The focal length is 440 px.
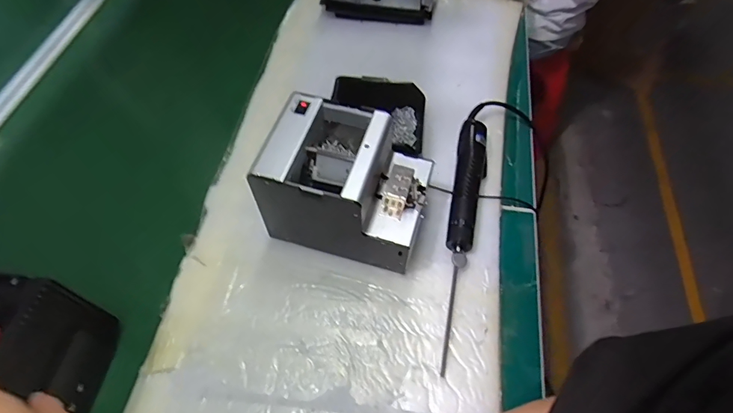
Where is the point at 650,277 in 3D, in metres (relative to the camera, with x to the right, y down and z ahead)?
(0.840, 0.211, 1.293)

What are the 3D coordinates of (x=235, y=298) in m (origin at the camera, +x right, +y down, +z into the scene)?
(-0.157, 0.110, 0.524)

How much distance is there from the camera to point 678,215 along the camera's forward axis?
4.686 ft

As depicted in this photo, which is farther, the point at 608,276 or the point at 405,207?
the point at 608,276

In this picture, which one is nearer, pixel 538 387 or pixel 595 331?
pixel 538 387

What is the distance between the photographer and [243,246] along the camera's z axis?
1.822 feet

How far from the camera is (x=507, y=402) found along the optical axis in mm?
466

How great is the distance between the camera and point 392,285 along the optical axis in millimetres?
532

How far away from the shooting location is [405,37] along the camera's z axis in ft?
2.559

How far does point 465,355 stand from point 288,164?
285 mm

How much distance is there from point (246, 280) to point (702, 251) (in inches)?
57.92

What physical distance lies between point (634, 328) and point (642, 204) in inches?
16.85

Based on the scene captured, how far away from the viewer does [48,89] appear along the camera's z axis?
82.5 cm

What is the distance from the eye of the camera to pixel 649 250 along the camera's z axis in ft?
4.370

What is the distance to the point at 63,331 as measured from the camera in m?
0.449

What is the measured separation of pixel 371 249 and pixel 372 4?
48.8 cm

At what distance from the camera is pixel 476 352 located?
1.600ft

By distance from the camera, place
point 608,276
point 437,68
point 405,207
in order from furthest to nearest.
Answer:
point 608,276, point 437,68, point 405,207

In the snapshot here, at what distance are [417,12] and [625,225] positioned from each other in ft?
3.388

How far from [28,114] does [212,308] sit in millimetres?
609

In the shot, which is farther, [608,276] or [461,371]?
[608,276]

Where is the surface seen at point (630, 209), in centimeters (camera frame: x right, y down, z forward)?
(85.5, 0.8, 141.6)

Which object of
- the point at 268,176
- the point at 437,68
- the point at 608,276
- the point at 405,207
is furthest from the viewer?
the point at 608,276
